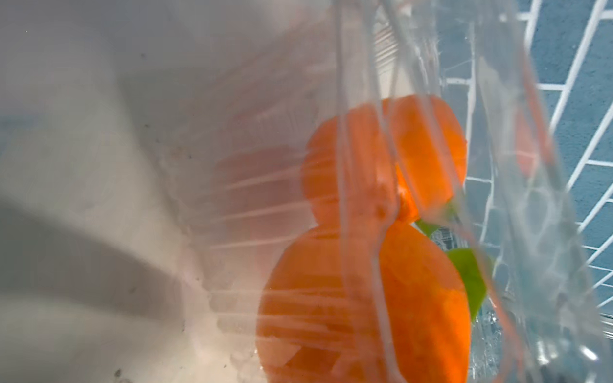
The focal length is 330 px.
(1) What depth would a depth sensor at the camera report for the surface at (594, 127) in millimeters?
Solution: 307 millimeters
(2) Which of these is closer to the viewer: the surface at (25, 136) or the surface at (537, 105)?
Solution: The surface at (25, 136)
(3) Depth to the surface at (594, 172), please. Use millimeters.
Solution: 346 millimeters
